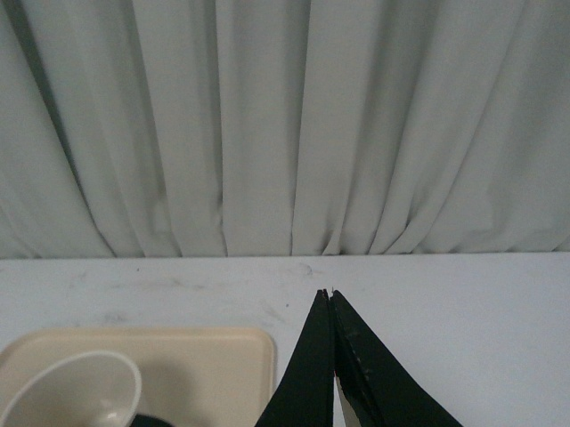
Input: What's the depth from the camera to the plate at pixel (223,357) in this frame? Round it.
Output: The depth is 40 centimetres.
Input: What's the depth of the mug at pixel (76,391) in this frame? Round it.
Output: The depth is 30 centimetres.
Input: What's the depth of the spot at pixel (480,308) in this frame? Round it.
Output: The depth is 46 centimetres.
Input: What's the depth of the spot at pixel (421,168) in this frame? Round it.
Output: The depth is 44 centimetres.
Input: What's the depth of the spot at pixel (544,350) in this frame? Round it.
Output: The depth is 40 centimetres.
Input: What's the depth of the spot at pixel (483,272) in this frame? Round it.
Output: The depth is 52 centimetres.
